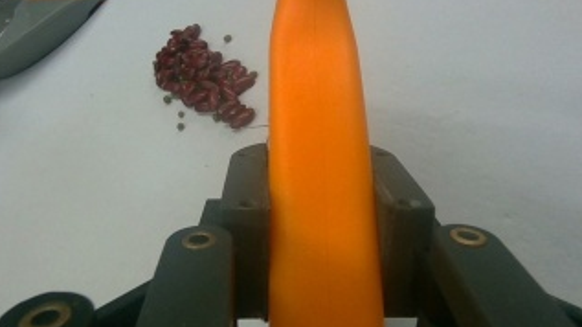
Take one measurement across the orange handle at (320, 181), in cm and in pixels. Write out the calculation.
Real size ≈ 2.1 cm
Edges: (270, 182), (371, 181)
Size in the image = √((371 − 270)² + (182 − 181)²) = 101 px
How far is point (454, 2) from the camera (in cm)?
21.1
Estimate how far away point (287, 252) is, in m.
0.080
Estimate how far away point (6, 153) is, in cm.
32.7
